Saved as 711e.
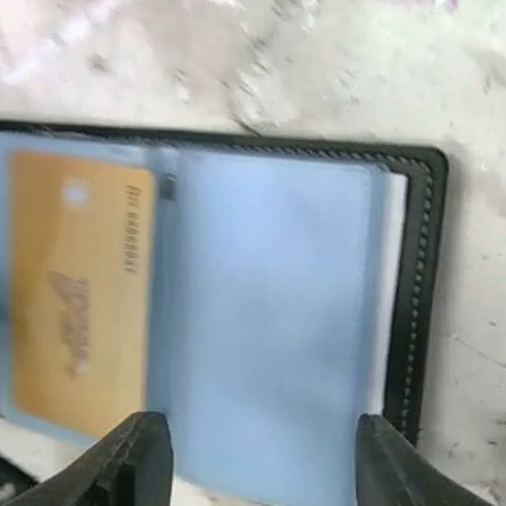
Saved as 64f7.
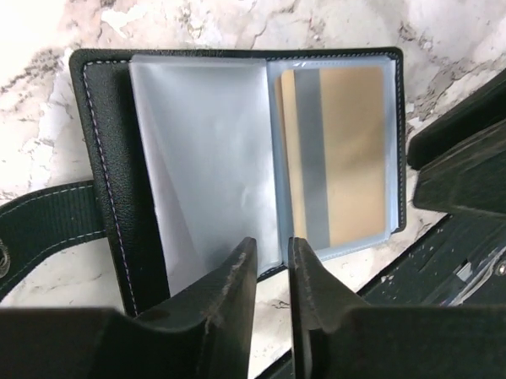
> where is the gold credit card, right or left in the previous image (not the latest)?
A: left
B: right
A: left
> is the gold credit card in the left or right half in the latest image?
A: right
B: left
A: right
